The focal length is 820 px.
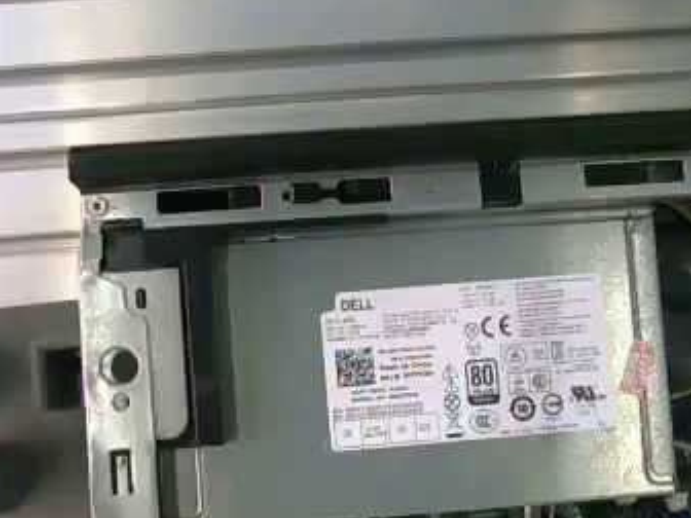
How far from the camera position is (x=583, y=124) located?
220mm

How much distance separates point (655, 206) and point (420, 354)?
77 mm

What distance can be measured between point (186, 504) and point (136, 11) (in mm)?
266

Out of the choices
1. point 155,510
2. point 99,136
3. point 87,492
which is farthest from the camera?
point 99,136

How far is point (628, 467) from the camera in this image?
0.719 feet

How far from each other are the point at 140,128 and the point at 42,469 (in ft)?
0.537

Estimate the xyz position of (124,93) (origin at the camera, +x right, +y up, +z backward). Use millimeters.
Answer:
(-104, 77, -389)

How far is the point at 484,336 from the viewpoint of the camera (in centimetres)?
22.1

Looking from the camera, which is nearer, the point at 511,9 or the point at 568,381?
the point at 568,381

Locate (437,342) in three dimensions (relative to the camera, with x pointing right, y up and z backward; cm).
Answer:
(2.4, -2.3, -22.0)

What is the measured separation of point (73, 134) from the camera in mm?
384

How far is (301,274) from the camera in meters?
0.220

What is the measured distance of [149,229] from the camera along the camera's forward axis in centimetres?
20.9

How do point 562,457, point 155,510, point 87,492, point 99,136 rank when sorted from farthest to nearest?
point 99,136 → point 87,492 → point 562,457 → point 155,510

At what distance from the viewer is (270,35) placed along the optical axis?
398mm

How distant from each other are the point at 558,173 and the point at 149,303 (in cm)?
11.1

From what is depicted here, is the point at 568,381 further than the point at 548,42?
No

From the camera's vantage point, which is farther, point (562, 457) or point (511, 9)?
point (511, 9)

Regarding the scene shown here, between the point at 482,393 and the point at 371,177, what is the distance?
0.212ft

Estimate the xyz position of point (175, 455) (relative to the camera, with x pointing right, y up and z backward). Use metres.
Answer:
(-0.045, -0.052, -0.210)

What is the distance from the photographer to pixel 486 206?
0.715 ft

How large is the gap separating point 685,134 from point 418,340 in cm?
8.8

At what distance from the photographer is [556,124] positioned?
0.720ft
